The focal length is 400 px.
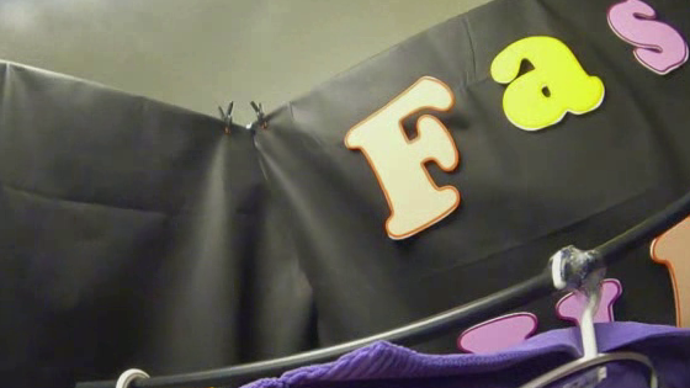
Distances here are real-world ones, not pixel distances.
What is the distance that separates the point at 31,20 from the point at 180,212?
134.1cm

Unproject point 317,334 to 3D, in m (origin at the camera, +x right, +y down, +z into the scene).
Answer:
(-0.046, 0.338, 0.794)

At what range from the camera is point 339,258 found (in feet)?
2.74

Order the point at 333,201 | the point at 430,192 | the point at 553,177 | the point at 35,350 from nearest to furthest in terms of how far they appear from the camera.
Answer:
the point at 35,350 < the point at 553,177 < the point at 430,192 < the point at 333,201

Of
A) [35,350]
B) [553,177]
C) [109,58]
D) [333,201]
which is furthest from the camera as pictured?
[109,58]

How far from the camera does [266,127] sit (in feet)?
3.42

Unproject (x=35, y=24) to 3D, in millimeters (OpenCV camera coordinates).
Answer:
(-1208, -844, 1111)

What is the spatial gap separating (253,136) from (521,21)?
30.12 inches

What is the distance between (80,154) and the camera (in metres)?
0.55

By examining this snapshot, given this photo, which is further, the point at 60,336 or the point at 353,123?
the point at 353,123

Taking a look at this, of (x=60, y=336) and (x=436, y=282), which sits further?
(x=436, y=282)

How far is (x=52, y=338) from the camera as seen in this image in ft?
1.25

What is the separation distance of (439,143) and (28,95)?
783mm

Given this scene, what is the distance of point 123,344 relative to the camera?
469 millimetres

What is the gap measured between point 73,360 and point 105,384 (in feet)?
0.69

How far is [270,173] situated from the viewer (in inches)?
38.39

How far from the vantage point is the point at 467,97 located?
2.530 feet

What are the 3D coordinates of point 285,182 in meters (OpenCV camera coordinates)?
(-0.146, -0.031, 0.959)

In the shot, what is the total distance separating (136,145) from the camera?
668 millimetres

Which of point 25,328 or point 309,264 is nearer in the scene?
point 25,328

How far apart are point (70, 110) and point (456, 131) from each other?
0.74 meters

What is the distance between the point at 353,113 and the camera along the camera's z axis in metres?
0.91

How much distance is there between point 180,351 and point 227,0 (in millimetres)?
1430
